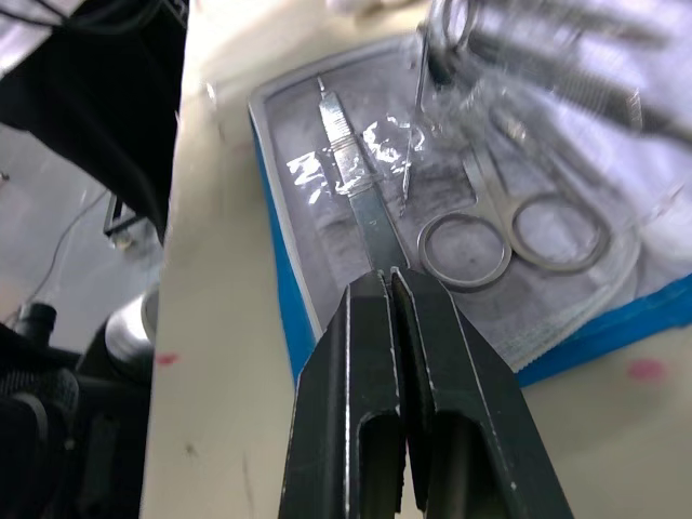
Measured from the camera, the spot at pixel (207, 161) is 227 millimeters away.
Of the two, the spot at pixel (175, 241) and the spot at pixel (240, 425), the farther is the spot at pixel (175, 241).
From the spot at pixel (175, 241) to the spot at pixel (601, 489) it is 175 millimeters.
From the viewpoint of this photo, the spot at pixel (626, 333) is 96 millimeters away.
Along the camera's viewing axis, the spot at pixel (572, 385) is 95 millimeters out.
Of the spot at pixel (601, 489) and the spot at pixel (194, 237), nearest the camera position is the spot at pixel (601, 489).
